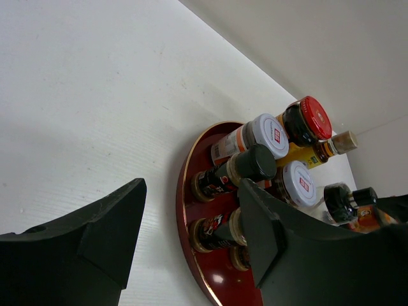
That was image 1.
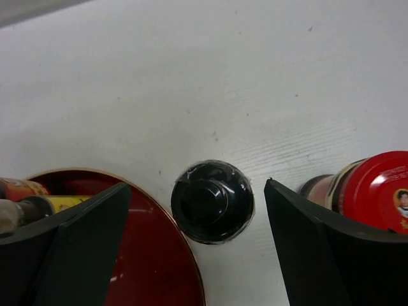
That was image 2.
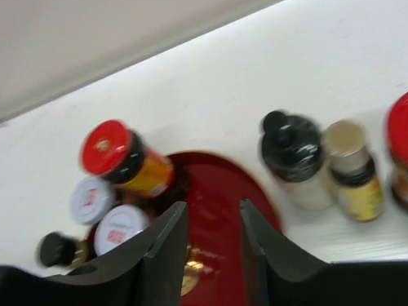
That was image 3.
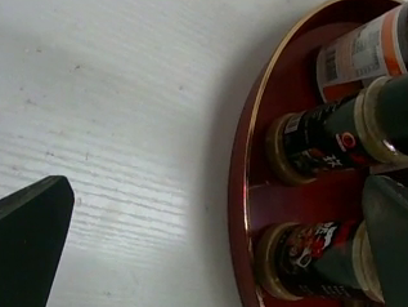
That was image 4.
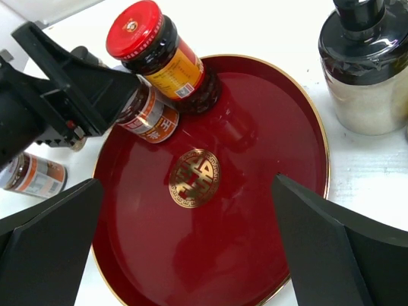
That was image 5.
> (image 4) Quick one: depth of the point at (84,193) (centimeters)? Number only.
22.2
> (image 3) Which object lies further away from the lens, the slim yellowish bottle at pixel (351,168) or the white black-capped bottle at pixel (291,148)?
white black-capped bottle
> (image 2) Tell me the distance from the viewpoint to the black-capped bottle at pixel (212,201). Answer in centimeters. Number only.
13.7
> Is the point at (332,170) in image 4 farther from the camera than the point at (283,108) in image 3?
nope
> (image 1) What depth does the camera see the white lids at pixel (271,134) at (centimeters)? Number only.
30.9
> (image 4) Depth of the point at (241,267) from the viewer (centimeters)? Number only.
24.5
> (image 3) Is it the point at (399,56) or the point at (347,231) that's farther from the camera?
point at (399,56)
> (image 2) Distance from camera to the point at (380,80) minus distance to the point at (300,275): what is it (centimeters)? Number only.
18.8
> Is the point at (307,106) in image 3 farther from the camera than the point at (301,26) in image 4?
yep
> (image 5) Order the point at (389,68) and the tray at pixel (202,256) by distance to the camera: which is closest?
point at (389,68)
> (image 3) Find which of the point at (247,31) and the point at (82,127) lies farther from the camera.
point at (82,127)
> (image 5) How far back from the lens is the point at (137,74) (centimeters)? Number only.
30.4
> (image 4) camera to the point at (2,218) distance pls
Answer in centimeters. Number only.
11.1
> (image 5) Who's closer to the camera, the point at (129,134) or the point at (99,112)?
point at (99,112)
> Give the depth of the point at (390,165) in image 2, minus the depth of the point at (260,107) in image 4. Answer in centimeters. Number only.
-14.2
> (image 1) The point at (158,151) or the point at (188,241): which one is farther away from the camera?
point at (158,151)
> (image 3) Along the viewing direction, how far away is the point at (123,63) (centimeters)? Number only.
66.4
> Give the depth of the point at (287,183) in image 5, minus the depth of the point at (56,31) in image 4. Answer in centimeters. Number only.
-10.0
